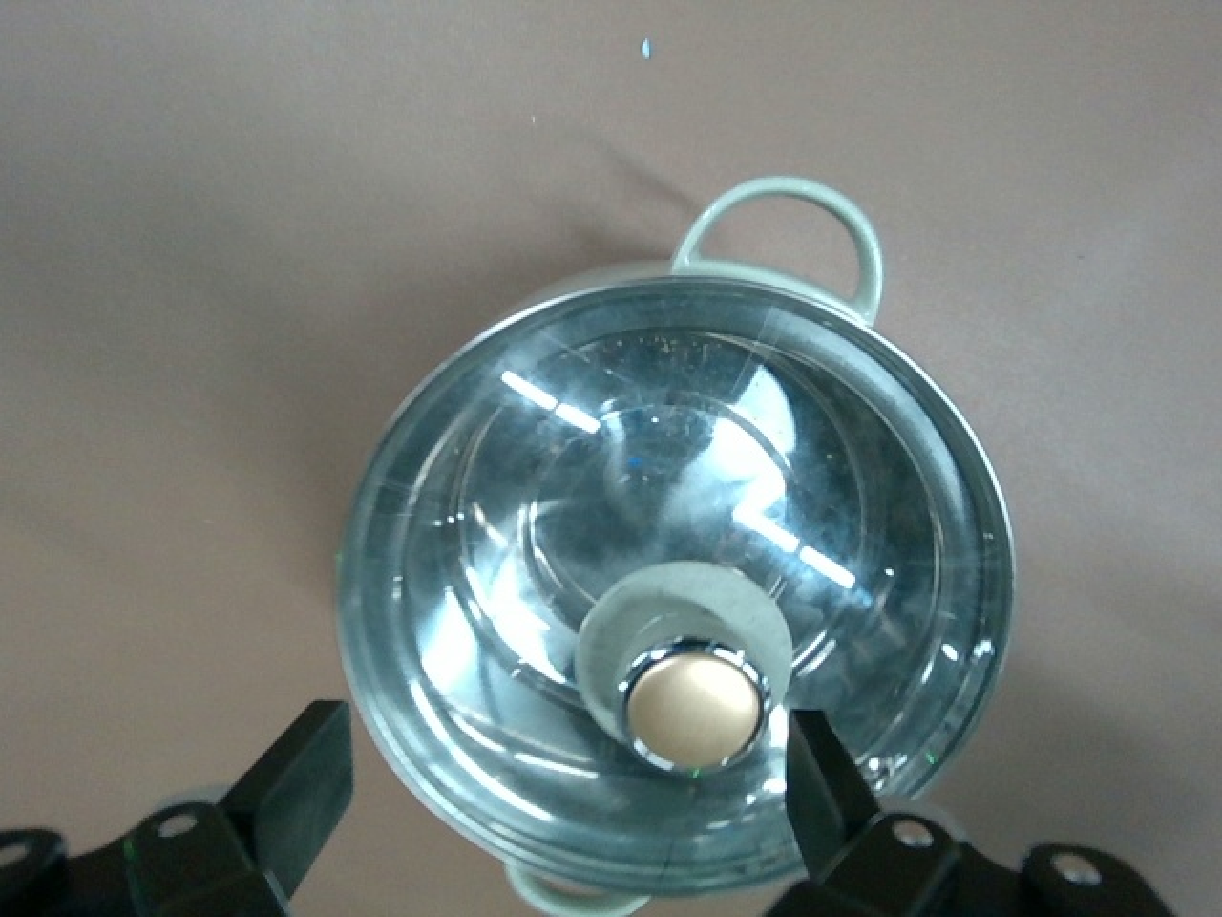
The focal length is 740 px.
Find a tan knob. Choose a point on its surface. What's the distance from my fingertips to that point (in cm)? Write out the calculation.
Where the fingertips would meet: pixel (570, 746), depth ≈ 16.4 cm
Tan knob: pixel (694, 705), depth ≈ 20.3 cm
Forward = object depth − fingertip depth = 20.3 − 16.4 = 3.9 cm
Right of the fingertips ≈ 3.1 cm
Down from the fingertips ≈ 0.3 cm
Distance = √(forward² + right² + down²) = √(3.9² + 3.1² + 0.3²) = 5.0 cm
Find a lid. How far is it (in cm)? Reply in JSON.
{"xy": [718, 421], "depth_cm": 34.0}
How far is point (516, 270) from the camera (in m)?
0.363
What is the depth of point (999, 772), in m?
0.435
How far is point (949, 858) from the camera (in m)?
0.100
